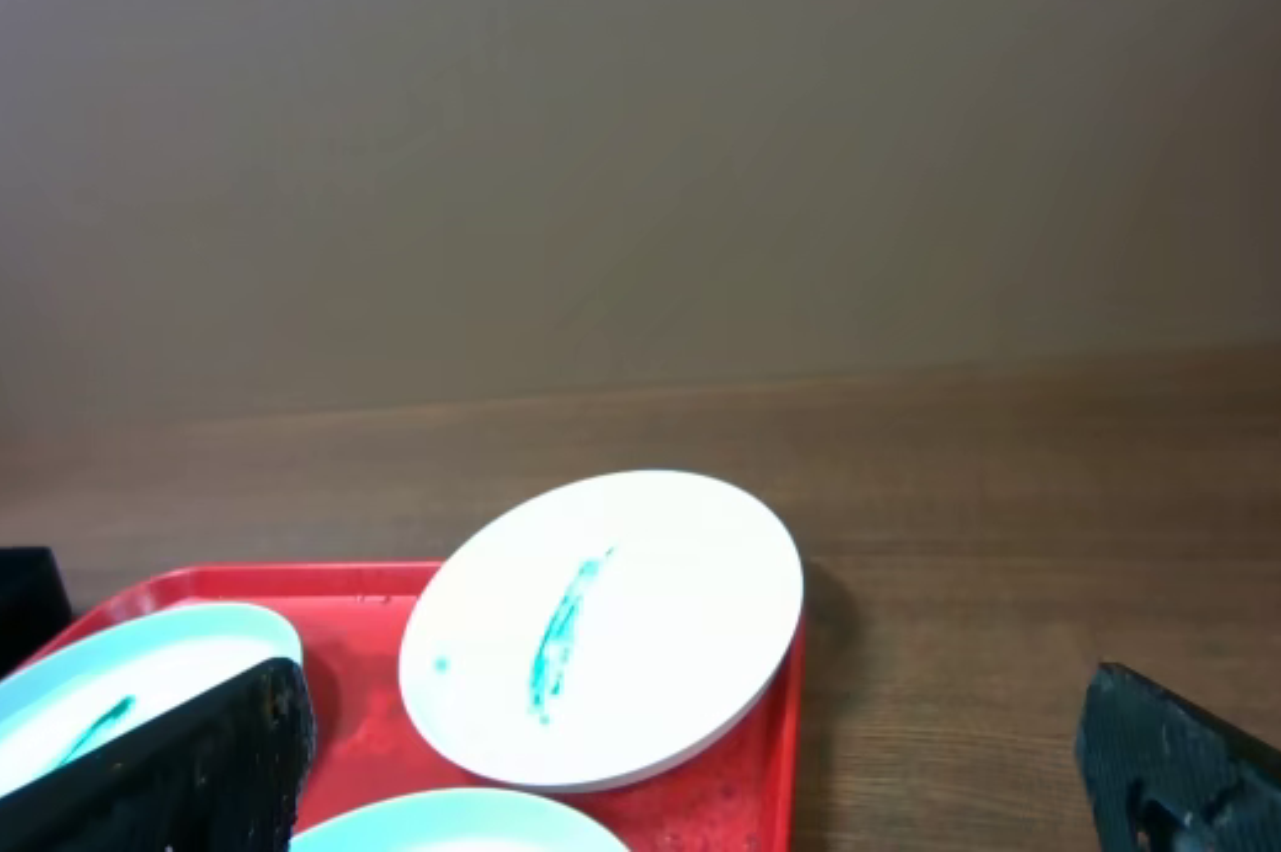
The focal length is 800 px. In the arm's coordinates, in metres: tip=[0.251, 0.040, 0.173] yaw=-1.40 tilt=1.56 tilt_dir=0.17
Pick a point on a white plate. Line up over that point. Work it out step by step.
White plate: at (604, 629)
Going straight down, the gripper lands: below the image
Gap right in the image ≈ -0.071 m
Gap up in the image ≈ 0.220 m
Image right, in the arm's axes = (cos(yaw), sin(yaw)) = (cos(-1.40), sin(-1.40)) = (0.170, -0.985)
Image up, in the arm's axes = (-sin(yaw), cos(yaw)) = (0.985, 0.170)
Move = gap right × image right + gap up × image up = -0.071 × (0.170, -0.985) + 0.220 × (0.985, 0.170) = (0.205, 0.107) m
Goal = tip + move = (0.251, 0.040) + (0.205, 0.107) = (0.456, 0.147) m
Distance to move = √(0.205² + 0.107²) = 0.231 m
Lined up already (within 0.02 m)? 0.231 ≥ 0.02, so no
